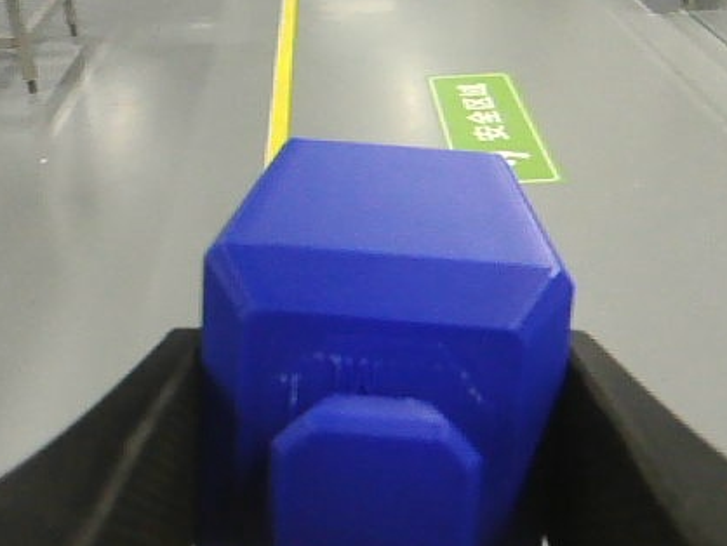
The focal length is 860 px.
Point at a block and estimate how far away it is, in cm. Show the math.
Position in the image: (383, 259)
Endpoints: (201, 359), (562, 388)
Apparent size = √((562 - 201)² + (388 - 359)²) = 362 px
Real size ≈ 4.5 cm
Distance = focal length × real size / apparent size = 860 × 4.5 / 362 = 10.7 cm
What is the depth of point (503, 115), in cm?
258.8
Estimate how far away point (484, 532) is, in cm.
10.3
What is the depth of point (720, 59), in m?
2.94
